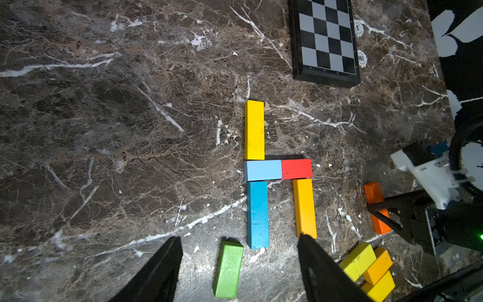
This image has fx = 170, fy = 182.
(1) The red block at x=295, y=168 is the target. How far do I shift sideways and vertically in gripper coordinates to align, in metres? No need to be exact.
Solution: 0.10 to the right and 0.07 down
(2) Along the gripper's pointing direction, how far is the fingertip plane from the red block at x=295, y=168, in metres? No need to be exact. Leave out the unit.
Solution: 0.18
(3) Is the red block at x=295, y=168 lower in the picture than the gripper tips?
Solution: no
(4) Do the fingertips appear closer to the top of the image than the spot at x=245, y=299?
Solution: yes
